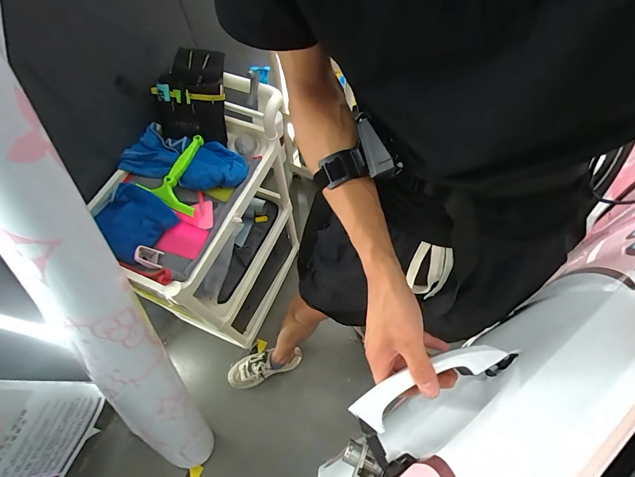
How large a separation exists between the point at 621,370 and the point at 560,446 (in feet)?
0.275

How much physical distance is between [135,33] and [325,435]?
4.611ft

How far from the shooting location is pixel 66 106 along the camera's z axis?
570mm

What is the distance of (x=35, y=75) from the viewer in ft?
1.672

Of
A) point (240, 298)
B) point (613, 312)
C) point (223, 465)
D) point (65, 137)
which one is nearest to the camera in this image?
point (613, 312)

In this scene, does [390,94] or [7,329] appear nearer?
[390,94]

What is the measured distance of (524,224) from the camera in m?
0.385

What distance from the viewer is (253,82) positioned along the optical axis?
80.1 centimetres

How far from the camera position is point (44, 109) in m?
0.512

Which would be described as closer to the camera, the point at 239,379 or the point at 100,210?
the point at 100,210

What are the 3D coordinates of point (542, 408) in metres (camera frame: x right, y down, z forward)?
(0.184, 0.139, 0.271)

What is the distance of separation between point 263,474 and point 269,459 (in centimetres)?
4.7

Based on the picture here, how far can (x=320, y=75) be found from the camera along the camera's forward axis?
1.225ft

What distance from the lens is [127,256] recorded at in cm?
68.1

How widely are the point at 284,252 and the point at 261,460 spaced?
758mm

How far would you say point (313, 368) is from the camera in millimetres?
1307

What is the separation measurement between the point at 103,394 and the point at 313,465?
763mm

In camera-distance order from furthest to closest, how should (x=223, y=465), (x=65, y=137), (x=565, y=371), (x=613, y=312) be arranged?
(x=223, y=465) → (x=65, y=137) → (x=613, y=312) → (x=565, y=371)

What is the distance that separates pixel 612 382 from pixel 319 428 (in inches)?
46.74

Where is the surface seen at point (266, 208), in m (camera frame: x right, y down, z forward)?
(-0.172, -0.100, 1.115)

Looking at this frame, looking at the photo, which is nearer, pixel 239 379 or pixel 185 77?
pixel 185 77

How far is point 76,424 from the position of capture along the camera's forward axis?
3.151 feet

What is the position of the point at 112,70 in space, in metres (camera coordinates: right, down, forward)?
(-0.448, -0.366, 0.724)
